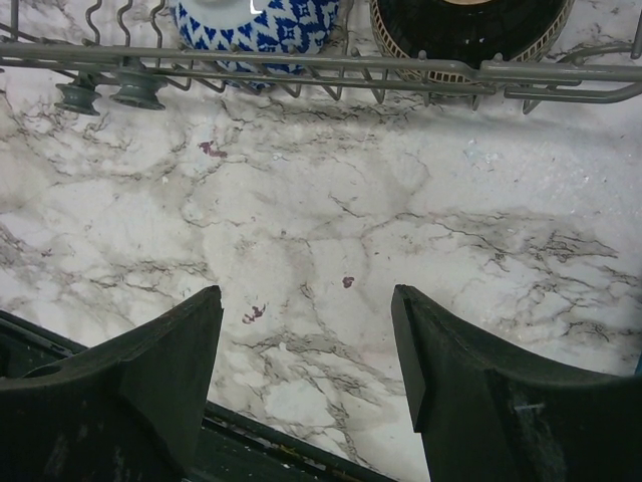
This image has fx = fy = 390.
camera to the spot at pixel [573, 141] distance pls
Report lengths in mm. Roughly is fine.
238 millimetres
how far apart the spot at pixel [582, 130] and the spot at pixel [337, 336]
Report lengths in mm. Roughly is fine.
212 millimetres
Please report the distance between the lens and the spot at pixel [232, 257]. Report lengths in mm. Roughly is fine.
314 millimetres
the camera and the spot at pixel [43, 442] less than 32 millimetres apart? True or false?
false
Depth to the spot at pixel [49, 272], please. Report lengths in mm. Roughly is fine.
372 millimetres
Could you estimate how far the spot at pixel [582, 130] is from the camera? Report lengths in mm. Roughly is fine.
236 millimetres
